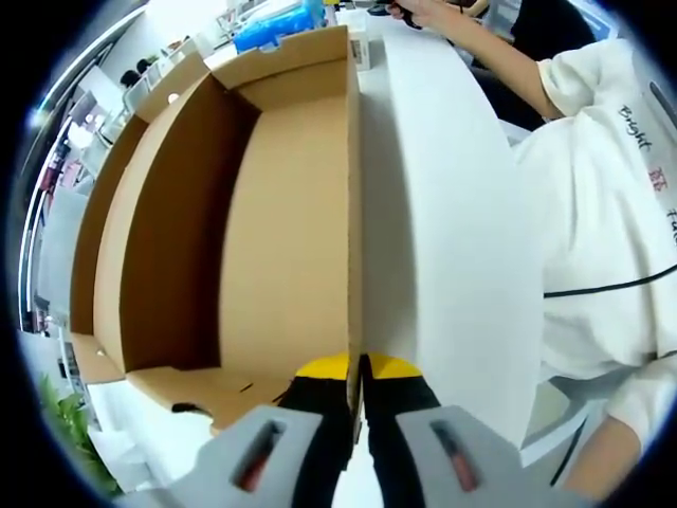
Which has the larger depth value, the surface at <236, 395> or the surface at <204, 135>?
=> surface at <204, 135>
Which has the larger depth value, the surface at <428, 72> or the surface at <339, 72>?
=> surface at <428, 72>
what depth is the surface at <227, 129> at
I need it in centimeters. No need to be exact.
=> 18
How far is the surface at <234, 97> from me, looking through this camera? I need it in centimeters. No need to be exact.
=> 18
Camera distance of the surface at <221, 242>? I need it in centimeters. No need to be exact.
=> 18
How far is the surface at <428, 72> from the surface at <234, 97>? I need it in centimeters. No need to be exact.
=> 24
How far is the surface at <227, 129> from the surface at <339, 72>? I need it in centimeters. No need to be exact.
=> 13
